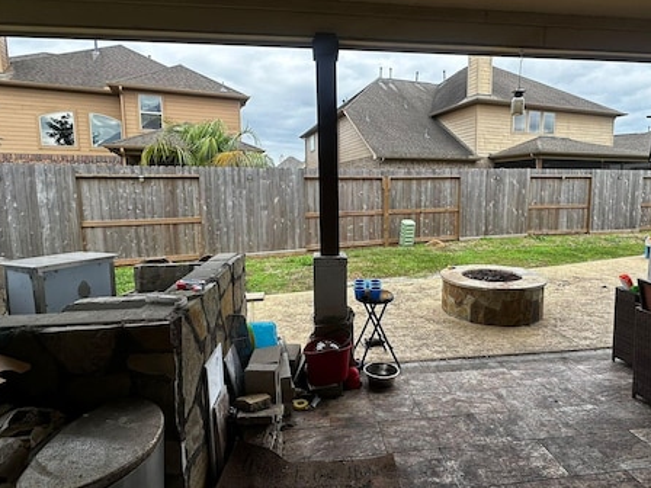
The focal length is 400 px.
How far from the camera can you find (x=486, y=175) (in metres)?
8.86

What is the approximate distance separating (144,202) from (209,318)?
17.5 feet

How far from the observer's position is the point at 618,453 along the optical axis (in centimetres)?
208

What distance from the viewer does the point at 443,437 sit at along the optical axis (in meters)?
2.32

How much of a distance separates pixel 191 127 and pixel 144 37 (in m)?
5.88

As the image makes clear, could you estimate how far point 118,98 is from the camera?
35.8 feet

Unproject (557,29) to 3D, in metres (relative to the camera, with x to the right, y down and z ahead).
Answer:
(1.73, -1.59, 2.77)

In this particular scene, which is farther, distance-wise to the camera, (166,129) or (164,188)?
(166,129)

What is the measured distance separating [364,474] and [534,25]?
10.3 ft

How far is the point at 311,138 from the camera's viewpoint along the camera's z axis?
1657 cm

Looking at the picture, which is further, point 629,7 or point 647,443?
point 629,7

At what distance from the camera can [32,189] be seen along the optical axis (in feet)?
20.2

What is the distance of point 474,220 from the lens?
8959 mm

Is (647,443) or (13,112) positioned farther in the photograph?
(13,112)

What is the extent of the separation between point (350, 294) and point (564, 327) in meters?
2.65

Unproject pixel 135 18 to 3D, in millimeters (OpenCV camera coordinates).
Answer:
(-1193, -1450, 2643)

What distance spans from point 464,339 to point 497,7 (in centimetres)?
288

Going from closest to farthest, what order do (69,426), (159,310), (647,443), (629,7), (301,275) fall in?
(69,426) → (159,310) → (647,443) → (629,7) → (301,275)

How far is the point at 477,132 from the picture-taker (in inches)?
488

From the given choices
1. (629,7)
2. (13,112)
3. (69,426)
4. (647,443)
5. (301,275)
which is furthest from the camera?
(13,112)

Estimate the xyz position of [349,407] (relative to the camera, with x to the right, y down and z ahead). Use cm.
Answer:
(18, 110, 273)

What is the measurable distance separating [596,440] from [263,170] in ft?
20.5

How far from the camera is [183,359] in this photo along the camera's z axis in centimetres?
170
